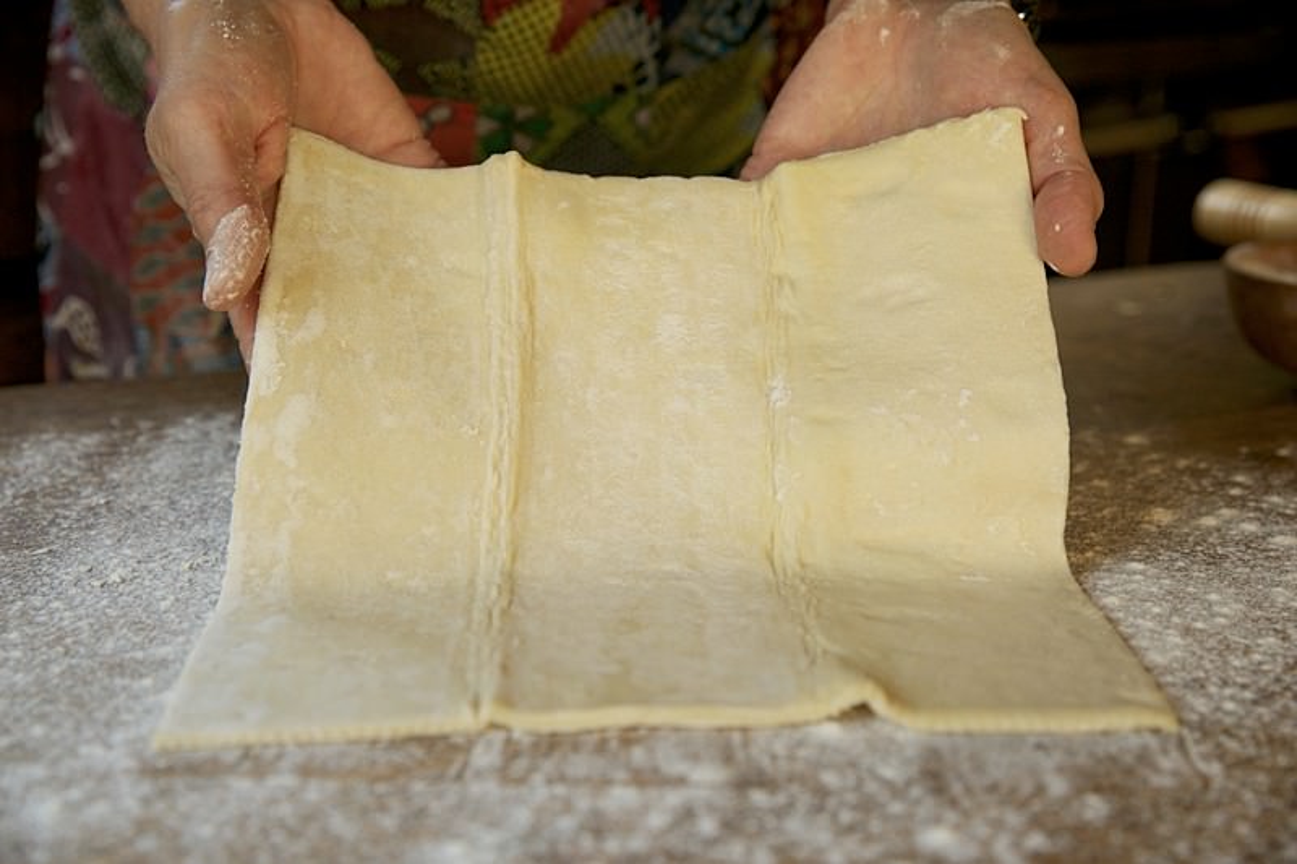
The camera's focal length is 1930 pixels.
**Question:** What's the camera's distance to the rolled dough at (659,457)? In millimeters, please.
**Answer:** ~637 mm

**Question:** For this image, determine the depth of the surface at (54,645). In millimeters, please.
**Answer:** ~594 mm

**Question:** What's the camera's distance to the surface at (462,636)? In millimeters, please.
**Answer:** ~576 mm

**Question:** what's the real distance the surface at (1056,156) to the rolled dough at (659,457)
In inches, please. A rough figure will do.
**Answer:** ~7 in

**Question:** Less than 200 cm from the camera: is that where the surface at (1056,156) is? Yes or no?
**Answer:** yes

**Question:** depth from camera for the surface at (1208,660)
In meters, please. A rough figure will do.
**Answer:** ~0.58 m

